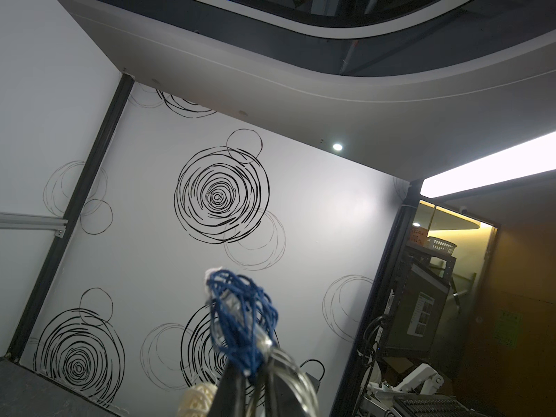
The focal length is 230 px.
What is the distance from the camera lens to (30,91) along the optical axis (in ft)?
1.692

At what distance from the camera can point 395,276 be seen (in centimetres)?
73.9

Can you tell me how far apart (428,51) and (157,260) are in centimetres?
244.3

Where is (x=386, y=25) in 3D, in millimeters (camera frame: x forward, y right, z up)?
(1560, 673, 1074)

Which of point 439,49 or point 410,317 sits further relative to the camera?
point 439,49

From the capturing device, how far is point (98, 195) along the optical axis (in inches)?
29.56

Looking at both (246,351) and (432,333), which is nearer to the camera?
(246,351)

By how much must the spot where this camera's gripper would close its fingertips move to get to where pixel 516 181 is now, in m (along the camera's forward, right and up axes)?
(0.367, 0.428, 0.095)

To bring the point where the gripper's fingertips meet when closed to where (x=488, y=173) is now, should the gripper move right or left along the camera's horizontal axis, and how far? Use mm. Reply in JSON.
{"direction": "right", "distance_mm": 416}

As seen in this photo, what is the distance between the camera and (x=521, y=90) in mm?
1424

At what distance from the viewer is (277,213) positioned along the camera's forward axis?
0.767 metres

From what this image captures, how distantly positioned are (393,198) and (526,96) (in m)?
1.316

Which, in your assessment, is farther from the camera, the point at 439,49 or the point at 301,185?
the point at 439,49

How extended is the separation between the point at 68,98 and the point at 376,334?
109.5cm

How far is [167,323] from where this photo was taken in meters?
0.716

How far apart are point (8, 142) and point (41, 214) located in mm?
227

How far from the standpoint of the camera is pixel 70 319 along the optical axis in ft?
2.311

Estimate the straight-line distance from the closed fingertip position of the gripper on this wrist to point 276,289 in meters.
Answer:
0.675

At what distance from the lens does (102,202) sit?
74.9 centimetres

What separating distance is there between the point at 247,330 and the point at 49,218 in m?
0.904

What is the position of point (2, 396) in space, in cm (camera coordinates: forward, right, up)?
(53.0, -72.2, -46.2)

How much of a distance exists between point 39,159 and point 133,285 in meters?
0.435

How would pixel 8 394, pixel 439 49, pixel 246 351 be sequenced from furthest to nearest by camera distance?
1. pixel 439 49
2. pixel 8 394
3. pixel 246 351

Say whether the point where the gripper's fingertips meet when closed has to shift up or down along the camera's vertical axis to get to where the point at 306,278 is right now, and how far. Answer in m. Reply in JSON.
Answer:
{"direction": "down", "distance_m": 0.158}

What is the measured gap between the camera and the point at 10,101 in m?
0.481

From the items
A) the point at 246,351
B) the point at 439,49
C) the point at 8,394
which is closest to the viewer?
the point at 246,351

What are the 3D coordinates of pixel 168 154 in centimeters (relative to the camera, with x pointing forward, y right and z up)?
(77.4, -38.3, 17.5)
